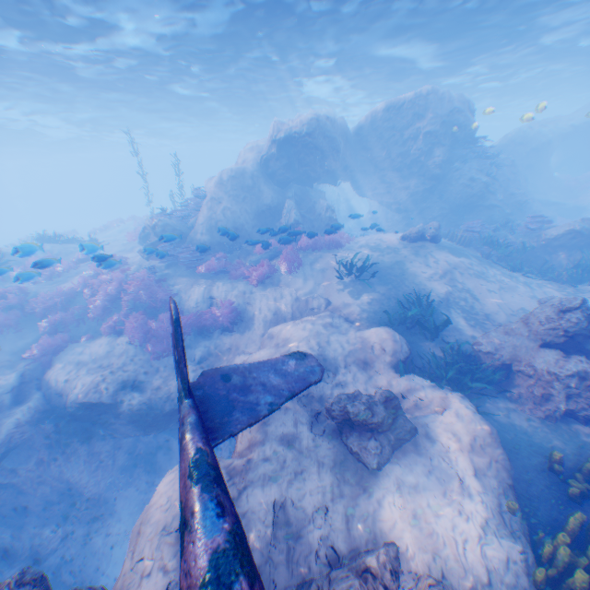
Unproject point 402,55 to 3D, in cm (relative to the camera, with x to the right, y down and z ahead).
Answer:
(735, -1637, 2019)

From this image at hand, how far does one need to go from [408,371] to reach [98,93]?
2996 cm

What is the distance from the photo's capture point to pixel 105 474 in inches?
442

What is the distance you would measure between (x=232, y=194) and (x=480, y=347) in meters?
14.3

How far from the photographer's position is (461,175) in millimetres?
18500

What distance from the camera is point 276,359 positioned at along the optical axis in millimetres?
6059

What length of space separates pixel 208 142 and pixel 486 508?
6284 cm

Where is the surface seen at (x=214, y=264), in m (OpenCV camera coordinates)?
(-3.77, -1.44, 13.78)

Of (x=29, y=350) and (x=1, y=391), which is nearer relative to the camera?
(x=1, y=391)

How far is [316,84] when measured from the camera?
2506cm

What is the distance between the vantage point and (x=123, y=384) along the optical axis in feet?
33.4

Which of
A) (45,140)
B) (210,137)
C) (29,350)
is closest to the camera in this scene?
(29,350)

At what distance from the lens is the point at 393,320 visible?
33.1 feet

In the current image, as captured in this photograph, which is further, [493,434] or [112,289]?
[112,289]

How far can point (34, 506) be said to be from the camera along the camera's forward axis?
983 centimetres

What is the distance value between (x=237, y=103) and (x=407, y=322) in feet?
96.4

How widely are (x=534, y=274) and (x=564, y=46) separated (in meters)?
19.6

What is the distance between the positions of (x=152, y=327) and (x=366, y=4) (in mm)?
17506

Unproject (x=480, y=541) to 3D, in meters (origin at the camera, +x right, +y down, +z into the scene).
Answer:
(2.54, 3.37, 4.03)

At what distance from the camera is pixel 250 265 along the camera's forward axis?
1424 cm

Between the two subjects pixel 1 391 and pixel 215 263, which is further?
pixel 215 263

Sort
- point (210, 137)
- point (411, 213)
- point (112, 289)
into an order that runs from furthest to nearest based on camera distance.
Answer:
point (210, 137) > point (411, 213) > point (112, 289)

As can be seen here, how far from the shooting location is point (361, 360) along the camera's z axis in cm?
860
